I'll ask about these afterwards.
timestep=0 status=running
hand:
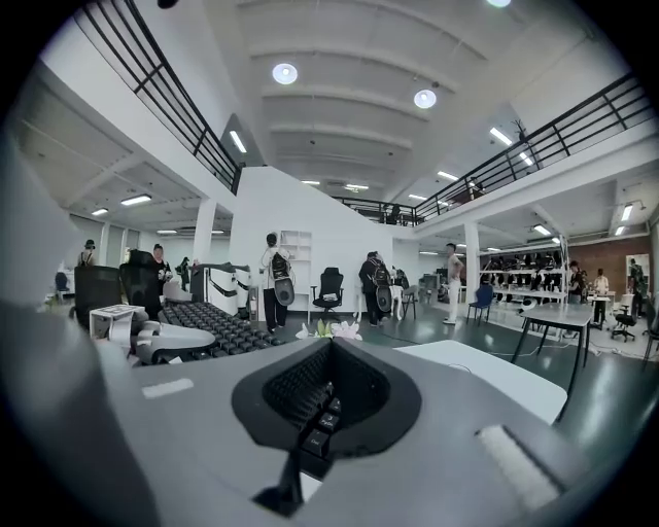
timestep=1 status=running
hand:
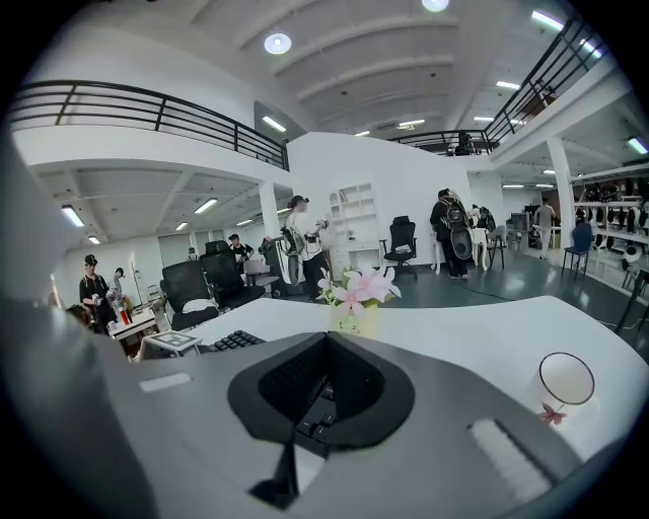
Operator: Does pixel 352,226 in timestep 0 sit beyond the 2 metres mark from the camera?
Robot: yes
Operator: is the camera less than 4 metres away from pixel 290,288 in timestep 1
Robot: yes
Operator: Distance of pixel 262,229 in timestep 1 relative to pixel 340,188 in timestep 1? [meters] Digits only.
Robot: 4.26
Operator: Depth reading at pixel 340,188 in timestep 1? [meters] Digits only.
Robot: 3.02
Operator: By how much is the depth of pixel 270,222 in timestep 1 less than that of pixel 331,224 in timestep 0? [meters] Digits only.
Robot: 0.45
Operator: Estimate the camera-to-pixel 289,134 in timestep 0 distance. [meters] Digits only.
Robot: 4.45
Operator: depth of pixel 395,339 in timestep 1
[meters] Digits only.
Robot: 0.30
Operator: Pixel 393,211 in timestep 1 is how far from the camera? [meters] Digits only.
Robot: 2.73
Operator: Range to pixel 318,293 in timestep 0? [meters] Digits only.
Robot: 3.22
